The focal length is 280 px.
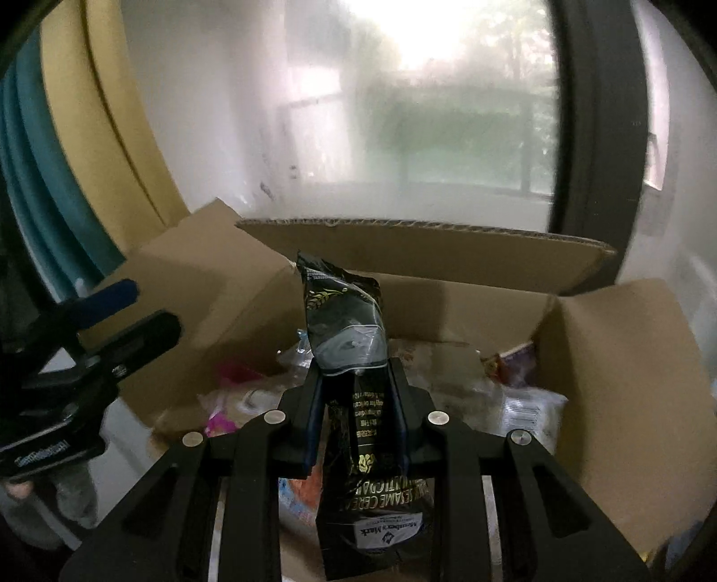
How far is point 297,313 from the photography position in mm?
304

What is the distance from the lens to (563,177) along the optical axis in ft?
0.599

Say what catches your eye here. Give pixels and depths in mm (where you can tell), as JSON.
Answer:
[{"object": "open cardboard box", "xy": [628, 381]}, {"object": "black snack packet", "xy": [344, 321], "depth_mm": 110}]

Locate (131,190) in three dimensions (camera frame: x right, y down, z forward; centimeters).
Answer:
(-19.0, -8.6, 16.4)

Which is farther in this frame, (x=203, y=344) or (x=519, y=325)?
(x=519, y=325)

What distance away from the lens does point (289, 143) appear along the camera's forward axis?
0.253m

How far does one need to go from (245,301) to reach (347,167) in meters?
0.165

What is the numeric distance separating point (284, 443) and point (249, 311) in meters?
0.196

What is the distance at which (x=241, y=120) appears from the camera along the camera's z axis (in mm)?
245

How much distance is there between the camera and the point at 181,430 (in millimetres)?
161

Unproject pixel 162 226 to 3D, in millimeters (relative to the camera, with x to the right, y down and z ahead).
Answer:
(-177, -60, 203)

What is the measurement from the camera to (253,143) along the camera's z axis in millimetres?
262

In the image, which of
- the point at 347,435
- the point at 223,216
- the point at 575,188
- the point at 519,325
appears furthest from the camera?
the point at 223,216

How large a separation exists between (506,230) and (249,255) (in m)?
0.230

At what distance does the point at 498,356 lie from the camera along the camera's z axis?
0.837 feet

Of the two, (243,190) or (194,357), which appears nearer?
(194,357)

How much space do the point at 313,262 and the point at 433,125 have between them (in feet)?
0.587

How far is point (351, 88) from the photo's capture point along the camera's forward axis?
0.201 meters
